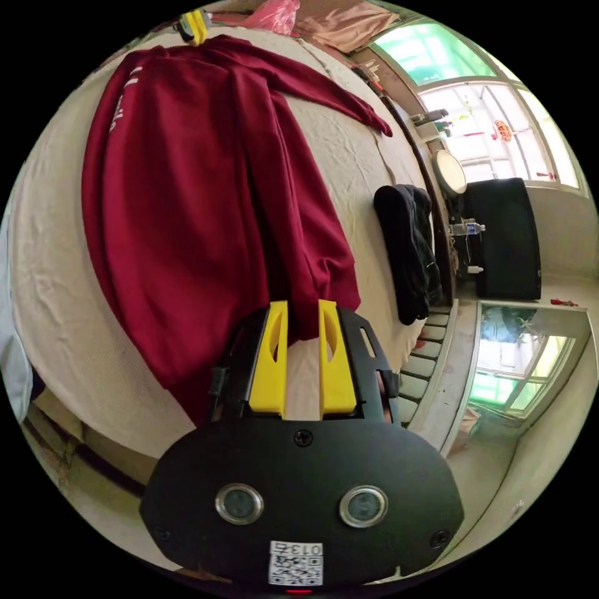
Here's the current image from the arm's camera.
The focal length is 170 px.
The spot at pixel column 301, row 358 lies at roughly 9 in from the camera.
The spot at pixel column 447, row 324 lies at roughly 31 in from the camera.
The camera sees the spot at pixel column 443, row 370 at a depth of 25 in.
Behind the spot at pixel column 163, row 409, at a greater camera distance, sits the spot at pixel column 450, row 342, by 22 in.
